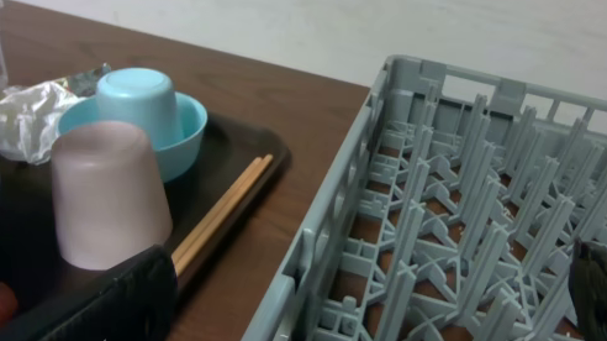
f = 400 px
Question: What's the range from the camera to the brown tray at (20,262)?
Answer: Depth: 26.7 cm.

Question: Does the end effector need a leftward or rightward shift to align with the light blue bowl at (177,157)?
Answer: That's left.

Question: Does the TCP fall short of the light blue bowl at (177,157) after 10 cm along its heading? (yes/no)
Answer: yes

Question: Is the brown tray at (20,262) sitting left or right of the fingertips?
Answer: My answer: left.

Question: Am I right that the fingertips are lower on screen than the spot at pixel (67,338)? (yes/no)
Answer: No.

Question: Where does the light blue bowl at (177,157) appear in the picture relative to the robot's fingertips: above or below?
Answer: In the picture, the light blue bowl at (177,157) is above the robot's fingertips.

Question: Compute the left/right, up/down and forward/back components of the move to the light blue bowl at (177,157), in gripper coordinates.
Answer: Go 16.0 cm to the left, 8.8 cm down and 22.7 cm forward.

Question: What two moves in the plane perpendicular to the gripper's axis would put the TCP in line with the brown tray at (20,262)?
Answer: In the tool frame, pointing the fingers straight at the brown tray at (20,262) calls for a shift of 23.2 cm to the left and 11.9 cm down.

